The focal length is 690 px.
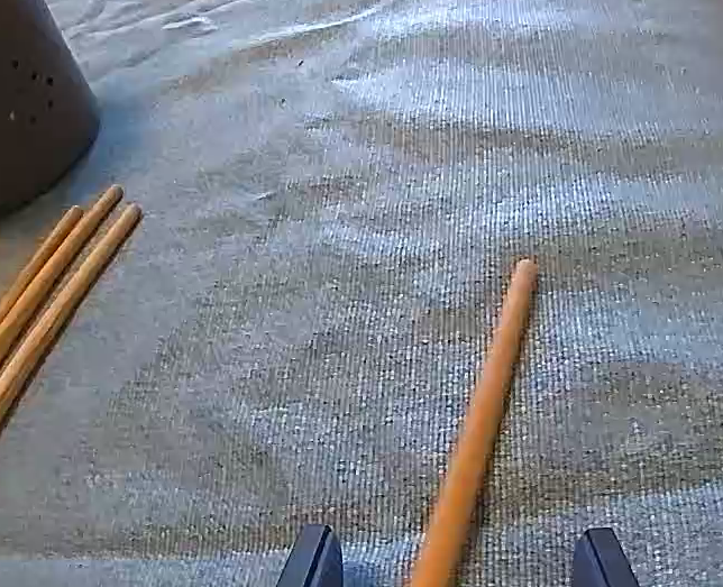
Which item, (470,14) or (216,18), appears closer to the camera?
(470,14)

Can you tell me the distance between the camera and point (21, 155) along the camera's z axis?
24.1 cm

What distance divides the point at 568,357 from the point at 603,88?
0.352 ft

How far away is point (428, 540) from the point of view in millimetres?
126

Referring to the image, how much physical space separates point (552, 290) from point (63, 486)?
13.4 cm

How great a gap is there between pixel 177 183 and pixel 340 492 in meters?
0.133

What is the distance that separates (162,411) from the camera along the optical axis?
0.555 ft

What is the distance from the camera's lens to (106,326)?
0.642 feet

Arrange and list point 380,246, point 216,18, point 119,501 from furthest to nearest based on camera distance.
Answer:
point 216,18 → point 380,246 → point 119,501

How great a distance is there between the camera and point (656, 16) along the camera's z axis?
23.2 cm

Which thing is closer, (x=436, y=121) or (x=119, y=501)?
(x=119, y=501)

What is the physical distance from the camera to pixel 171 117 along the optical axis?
262mm

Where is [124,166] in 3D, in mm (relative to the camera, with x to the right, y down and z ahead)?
(-91, -49, 249)

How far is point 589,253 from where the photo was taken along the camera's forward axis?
0.545 ft

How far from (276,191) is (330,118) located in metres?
0.037

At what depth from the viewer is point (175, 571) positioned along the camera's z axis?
0.139 m

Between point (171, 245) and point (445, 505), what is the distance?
12.4 centimetres

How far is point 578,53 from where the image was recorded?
225 mm

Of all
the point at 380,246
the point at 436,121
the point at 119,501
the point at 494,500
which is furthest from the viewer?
the point at 436,121

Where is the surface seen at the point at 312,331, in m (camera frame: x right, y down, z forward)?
(-0.012, 0.009, 0.172)

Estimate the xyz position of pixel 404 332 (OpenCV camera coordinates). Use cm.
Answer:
(1.0, 0.9, 16.5)

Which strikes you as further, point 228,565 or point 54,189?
point 54,189
